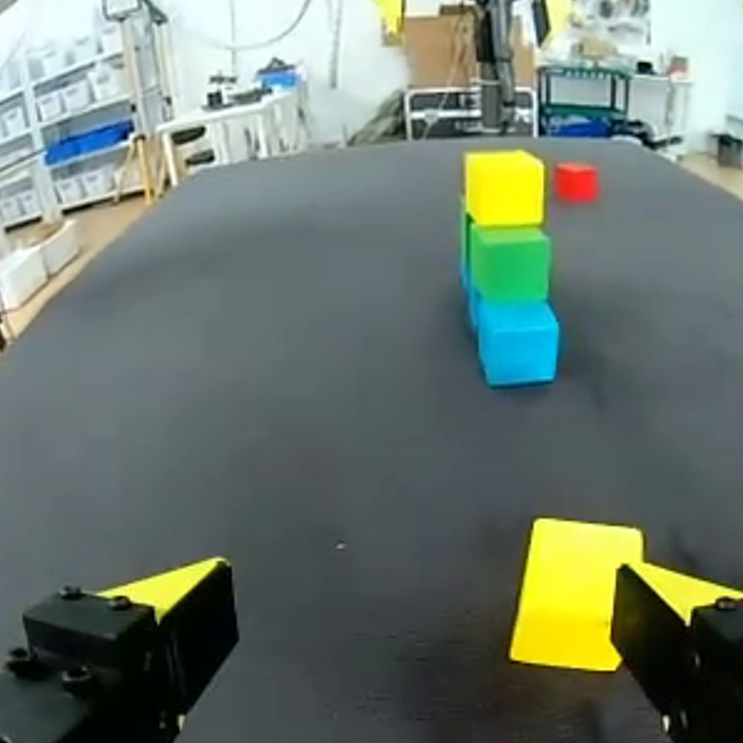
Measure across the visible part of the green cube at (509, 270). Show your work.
True span ≈ 3.3 cm
Edge pixels: (509, 228), (509, 302)
Apparent span = 302 − 228 = 74 px
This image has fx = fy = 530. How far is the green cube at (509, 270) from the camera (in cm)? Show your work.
Distance = focal length × true span ÷ apparent span = 530 × 3.3 ÷ 74 = 23.6 cm
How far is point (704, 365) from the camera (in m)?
0.24
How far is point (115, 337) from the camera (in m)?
0.29
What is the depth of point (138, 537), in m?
0.17
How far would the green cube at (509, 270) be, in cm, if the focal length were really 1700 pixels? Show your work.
Distance = focal length × true span ÷ apparent span = 1700 × 3.3 ÷ 74 = 75.8 cm
